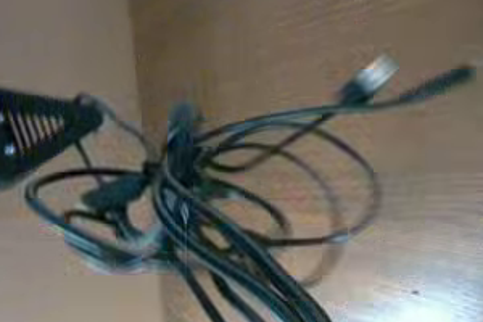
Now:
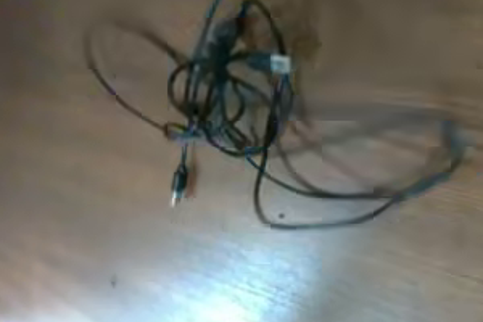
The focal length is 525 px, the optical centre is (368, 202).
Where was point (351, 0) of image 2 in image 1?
[450, 97]
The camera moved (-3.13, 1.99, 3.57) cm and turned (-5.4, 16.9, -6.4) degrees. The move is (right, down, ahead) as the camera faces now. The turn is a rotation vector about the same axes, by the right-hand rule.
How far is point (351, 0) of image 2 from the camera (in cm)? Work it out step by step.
Same point in image 1: (450, 97)
Lens distortion: small
Corrected for the turn = (450, 97) rotated by (5.4, -16.9, 6.4) degrees = (309, 46)
Disparity in y = 46 - 0 = 46 px
Pixels from centre = 46 - 202 = -156 px
Depth = (focal length * move down - pixels from centre * move ahead) / disparity = (525 * 1.99 - (-156) * 3.57) / 46 = (1044.75 - (-556.92)) / 46 = 1601.67 / 46 = 34.8 cm
